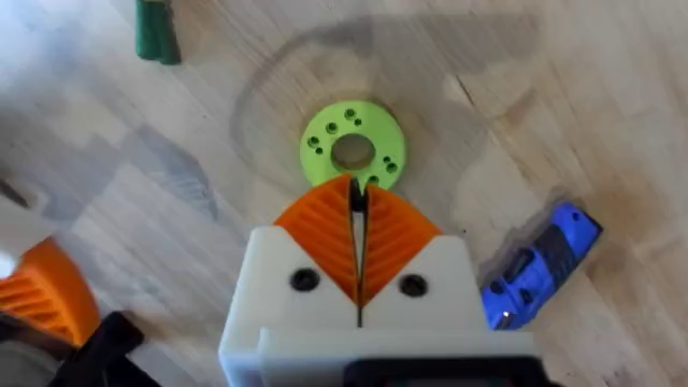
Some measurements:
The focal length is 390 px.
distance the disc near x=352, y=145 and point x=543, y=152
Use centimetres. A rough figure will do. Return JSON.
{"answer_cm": 17}
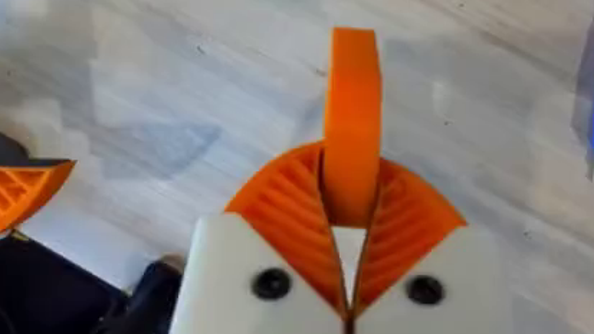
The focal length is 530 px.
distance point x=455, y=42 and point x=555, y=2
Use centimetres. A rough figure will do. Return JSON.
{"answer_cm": 7}
